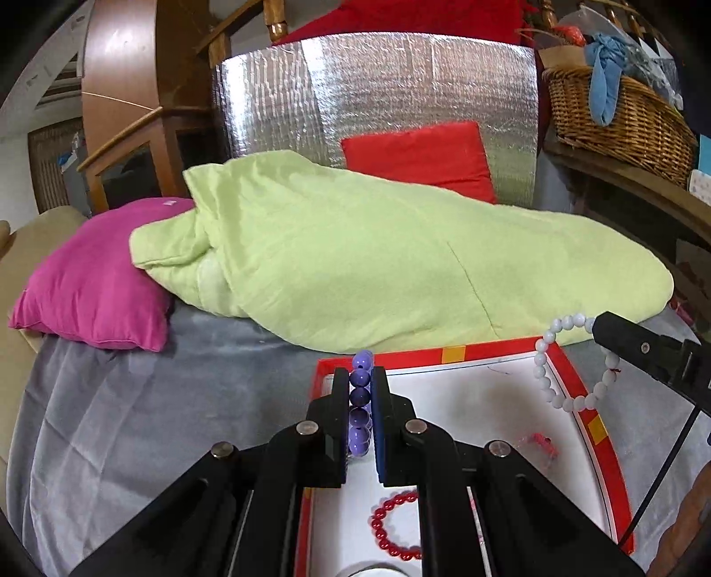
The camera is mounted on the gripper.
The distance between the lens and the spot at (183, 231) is 295 mm.
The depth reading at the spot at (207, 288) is 290 mm.
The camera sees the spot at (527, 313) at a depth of 272 mm.
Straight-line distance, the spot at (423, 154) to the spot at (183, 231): 624 mm.
